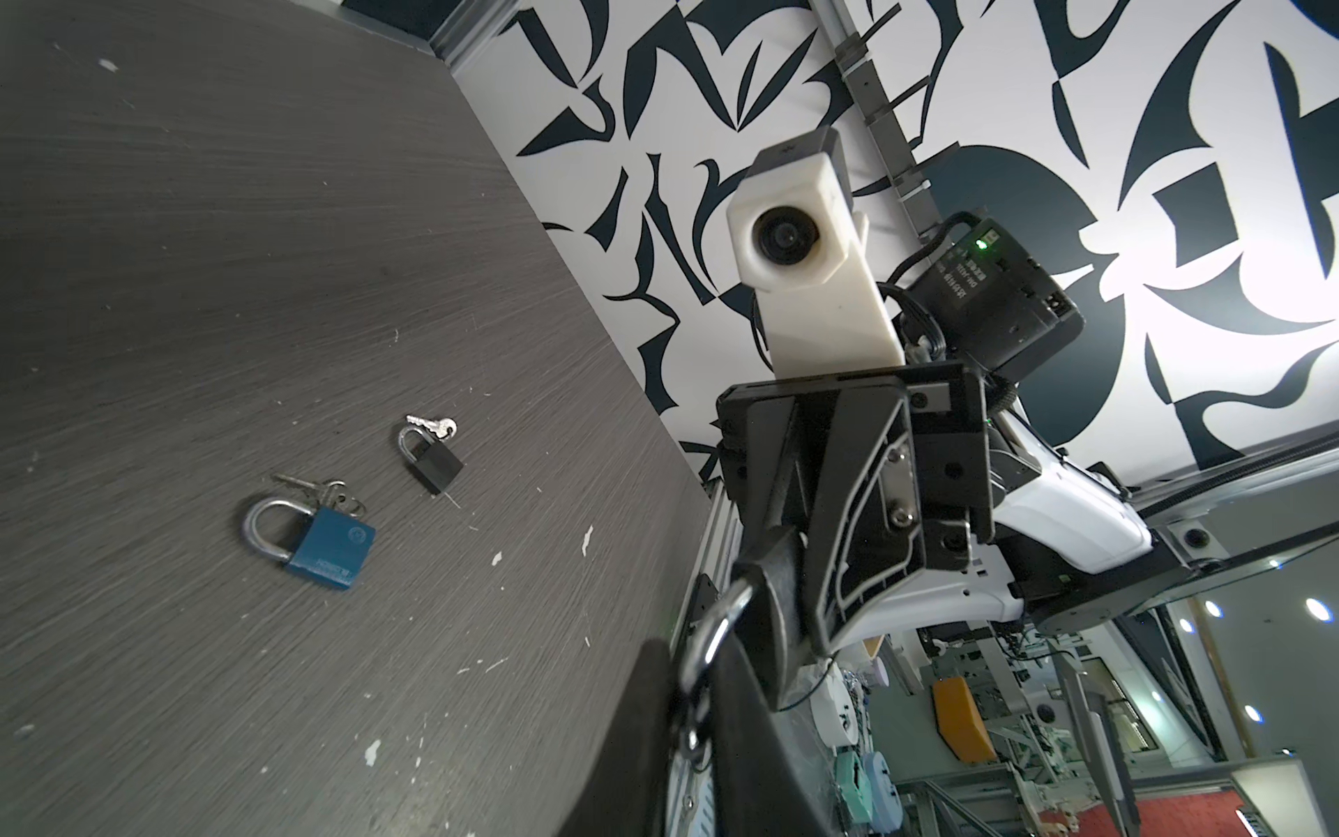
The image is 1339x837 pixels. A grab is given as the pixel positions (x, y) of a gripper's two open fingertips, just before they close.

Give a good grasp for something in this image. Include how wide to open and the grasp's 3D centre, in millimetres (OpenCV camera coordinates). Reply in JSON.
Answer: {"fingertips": [[274, 592], [328, 496]], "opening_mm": 58, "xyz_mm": [-223, 76, 272]}

